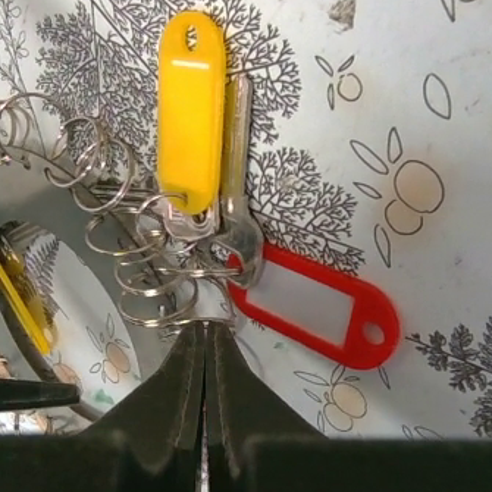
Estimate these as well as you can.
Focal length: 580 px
- Suppose the gripper picks items starting from the bottom of the frame and working up. Which of the red tag at x=373, y=309 or the yellow key at x=190, y=74 does it pick first?
(A) the red tag
(B) the yellow key
- (A)
- Which side of the red tag at x=373, y=309, left or right from the camera's view, can a gripper come in from sideways with no risk of bumping the yellow key at x=190, y=74?
(A) right
(B) left
- (A)
- If fog creeps into the image from the bottom edge, which of the red tag at x=373, y=309 or the yellow key at x=190, y=74 is swallowed first?
(A) the yellow key
(B) the red tag
- (B)
